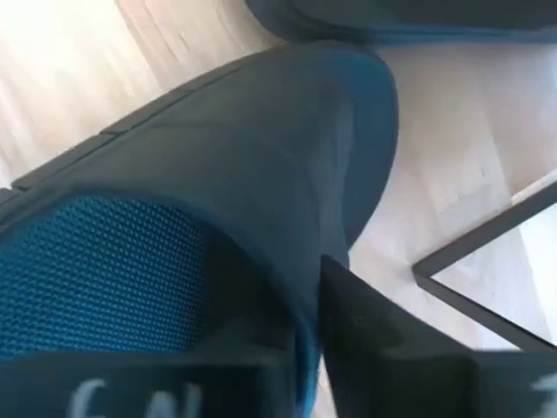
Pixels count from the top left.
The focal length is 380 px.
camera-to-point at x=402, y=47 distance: 17.4 centimetres
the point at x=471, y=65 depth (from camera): 18.6 centimetres
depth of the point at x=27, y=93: 13.5 centimetres
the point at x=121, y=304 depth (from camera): 10.1 centimetres
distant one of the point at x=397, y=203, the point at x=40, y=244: the point at x=397, y=203
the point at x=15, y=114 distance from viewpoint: 13.5 centimetres
